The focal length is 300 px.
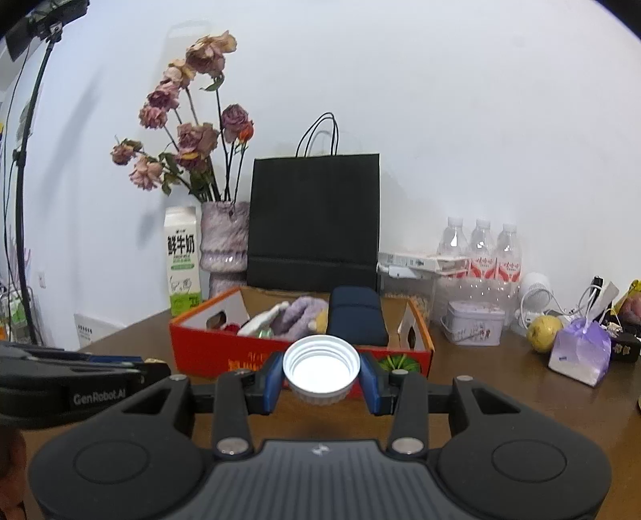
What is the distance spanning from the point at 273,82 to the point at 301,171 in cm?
30.6

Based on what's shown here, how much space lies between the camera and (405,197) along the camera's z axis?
590 millimetres

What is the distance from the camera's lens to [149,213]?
0.760m

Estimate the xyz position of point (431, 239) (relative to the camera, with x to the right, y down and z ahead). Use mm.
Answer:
(232, -105, 596)

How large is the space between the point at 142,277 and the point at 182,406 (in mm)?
909

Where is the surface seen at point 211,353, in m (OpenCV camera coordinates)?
(-0.137, 0.079, 0.348)

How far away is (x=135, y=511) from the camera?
32 mm

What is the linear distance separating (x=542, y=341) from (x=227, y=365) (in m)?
0.501

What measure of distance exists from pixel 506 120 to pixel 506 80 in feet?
0.368

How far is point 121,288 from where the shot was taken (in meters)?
0.852

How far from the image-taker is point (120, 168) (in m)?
0.759

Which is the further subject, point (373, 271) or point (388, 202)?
point (388, 202)

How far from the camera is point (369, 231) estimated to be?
1.665 feet

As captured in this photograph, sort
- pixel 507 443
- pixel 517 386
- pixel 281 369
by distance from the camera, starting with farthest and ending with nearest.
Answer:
pixel 517 386
pixel 281 369
pixel 507 443

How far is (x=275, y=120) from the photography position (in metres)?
0.618

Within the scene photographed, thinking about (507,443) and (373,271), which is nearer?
(507,443)

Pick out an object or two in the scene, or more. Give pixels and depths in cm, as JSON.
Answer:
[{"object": "white plastic bottle cap", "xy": [320, 367], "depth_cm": 14.0}]

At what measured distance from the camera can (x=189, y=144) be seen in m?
0.458
